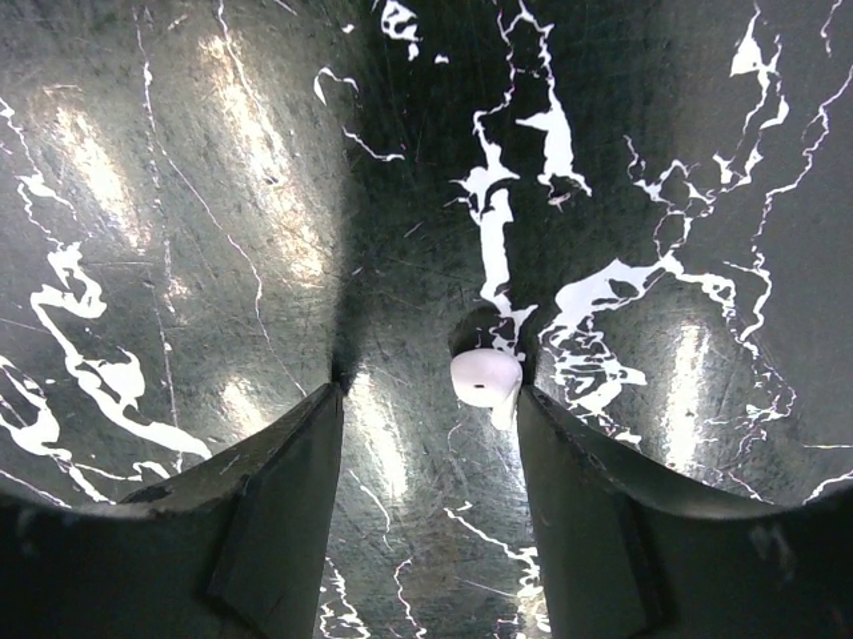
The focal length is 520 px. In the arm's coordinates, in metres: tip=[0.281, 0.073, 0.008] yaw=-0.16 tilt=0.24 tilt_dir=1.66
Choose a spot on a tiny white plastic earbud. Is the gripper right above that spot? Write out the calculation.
Tiny white plastic earbud: pixel (484, 377)
Where the gripper would land: (425, 389)
Gap right in the image ≈ 0.016 m
Gap up in the image ≈ 0.010 m
Image right, in the arm's axes = (cos(yaw), sin(yaw)) = (cos(-0.16), sin(-0.16)) = (0.987, -0.159)
Image up, in the arm's axes = (-sin(yaw), cos(yaw)) = (0.159, 0.987)
Move = gap right × image right + gap up × image up = 0.016 × (0.987, -0.159) + 0.010 × (0.159, 0.987) = (0.017, 0.007) m
New position = tip + move = (0.281, 0.073) + (0.017, 0.007) = (0.298, 0.080) m
Length of the move = √(0.017² + 0.007²) = 0.018 m
Lined up (within 0.02 m)? 0.018 < 0.02, so yes
